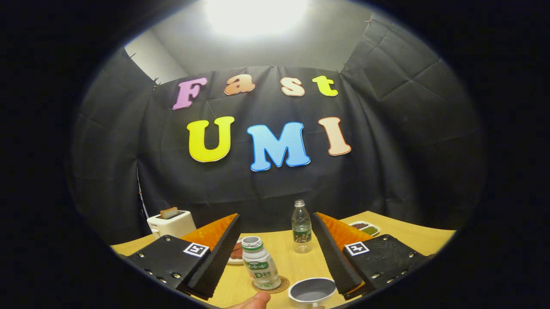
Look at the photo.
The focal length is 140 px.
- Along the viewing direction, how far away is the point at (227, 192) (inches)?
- Approximately 28.1 inches.
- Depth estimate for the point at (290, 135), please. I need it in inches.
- 32.5 inches or so.
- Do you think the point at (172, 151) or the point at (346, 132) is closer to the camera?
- The point at (172, 151) is in front.
